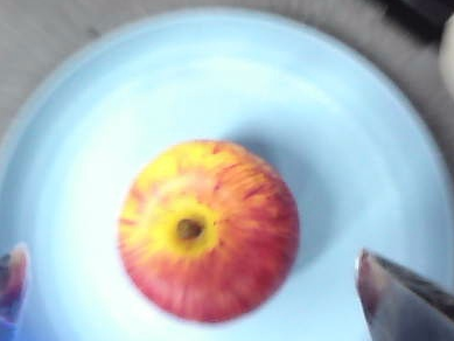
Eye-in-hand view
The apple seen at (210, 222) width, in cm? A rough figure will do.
approximately 6 centimetres
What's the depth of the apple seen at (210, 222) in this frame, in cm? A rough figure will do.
approximately 17 centimetres
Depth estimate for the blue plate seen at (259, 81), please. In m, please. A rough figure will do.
approximately 0.24 metres
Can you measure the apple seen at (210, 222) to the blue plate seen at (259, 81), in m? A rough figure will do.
approximately 0.09 metres
